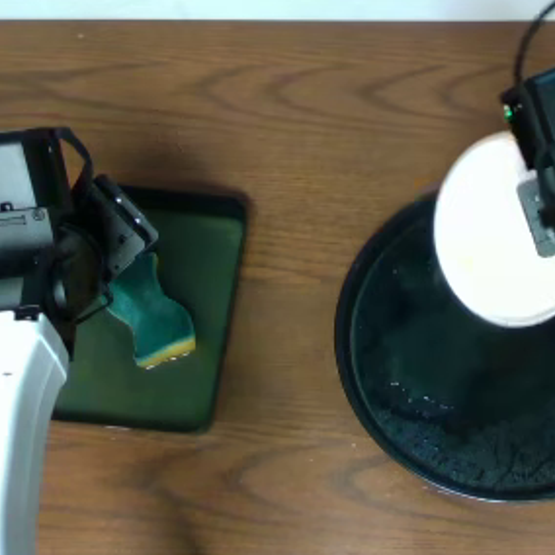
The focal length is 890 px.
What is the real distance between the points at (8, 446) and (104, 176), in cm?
31.4
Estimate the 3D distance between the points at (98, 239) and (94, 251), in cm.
2.6
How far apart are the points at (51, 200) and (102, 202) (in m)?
0.10
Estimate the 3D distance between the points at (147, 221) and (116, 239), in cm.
3.2
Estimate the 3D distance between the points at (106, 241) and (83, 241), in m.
0.05
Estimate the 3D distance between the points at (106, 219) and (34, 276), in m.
0.18
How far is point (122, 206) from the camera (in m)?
0.72
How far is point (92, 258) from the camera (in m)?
0.65
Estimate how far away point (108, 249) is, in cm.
70.2
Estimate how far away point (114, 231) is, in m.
0.70
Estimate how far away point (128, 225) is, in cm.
70.2
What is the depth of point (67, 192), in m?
0.61
